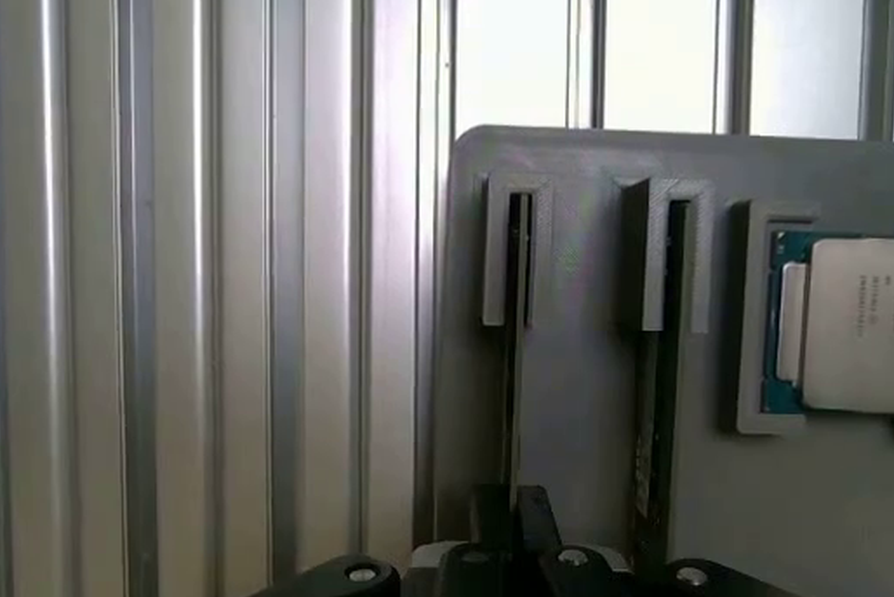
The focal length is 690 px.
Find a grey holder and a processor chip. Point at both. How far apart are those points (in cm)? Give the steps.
Grey holder: at (590, 408), depth ≈ 17.7 cm
Processor chip: at (872, 321), depth ≈ 16.3 cm
Difference across the image ≈ 6.9 cm
Depth difference = 17.7 - 16.3 = 1.4 cm
Distance = √(difference across the image² + depth difference²) = √(6.9² + 1.4²) = 7.0 cm
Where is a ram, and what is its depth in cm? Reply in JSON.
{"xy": [515, 380], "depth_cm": 16.3}
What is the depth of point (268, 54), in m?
0.182
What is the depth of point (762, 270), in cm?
16.4
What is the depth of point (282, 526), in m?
0.187
